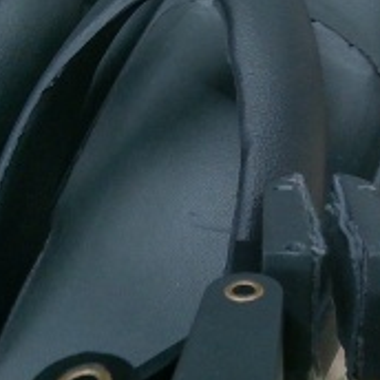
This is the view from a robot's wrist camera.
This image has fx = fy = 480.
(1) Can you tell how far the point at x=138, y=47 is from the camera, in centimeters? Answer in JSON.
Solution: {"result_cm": 20.0}
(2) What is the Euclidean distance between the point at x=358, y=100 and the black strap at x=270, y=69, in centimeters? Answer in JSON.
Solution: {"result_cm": 6.7}
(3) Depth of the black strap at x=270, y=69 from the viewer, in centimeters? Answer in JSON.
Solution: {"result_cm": 10.7}
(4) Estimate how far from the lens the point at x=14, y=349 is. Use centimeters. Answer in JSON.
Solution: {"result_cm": 18.0}
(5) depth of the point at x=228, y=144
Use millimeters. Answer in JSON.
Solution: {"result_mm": 173}
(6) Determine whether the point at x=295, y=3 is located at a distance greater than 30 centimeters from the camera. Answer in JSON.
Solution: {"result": false}
